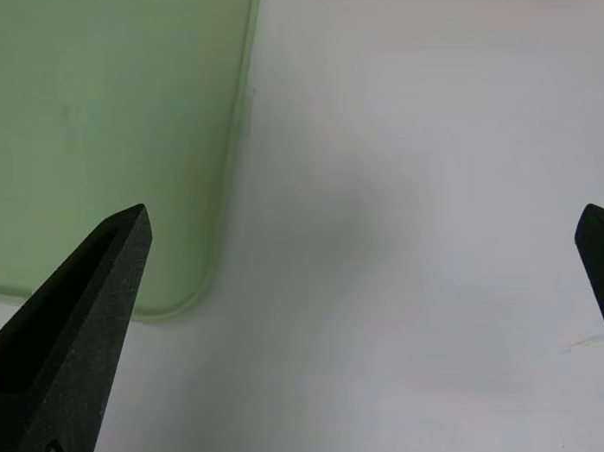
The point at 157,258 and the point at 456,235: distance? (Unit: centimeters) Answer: 16.6 cm
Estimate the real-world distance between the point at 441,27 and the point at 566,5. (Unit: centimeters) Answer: 7.2 cm
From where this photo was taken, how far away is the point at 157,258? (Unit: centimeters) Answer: 31.7 cm
